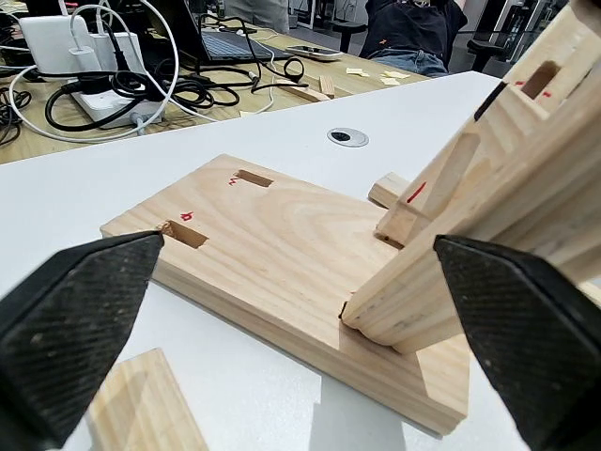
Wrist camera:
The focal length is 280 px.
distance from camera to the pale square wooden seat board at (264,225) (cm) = 21
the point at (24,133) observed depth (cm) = 35
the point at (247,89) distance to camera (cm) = 56
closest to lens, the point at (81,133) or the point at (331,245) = point at (331,245)
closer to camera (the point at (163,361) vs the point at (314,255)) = point at (163,361)
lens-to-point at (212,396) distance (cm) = 15
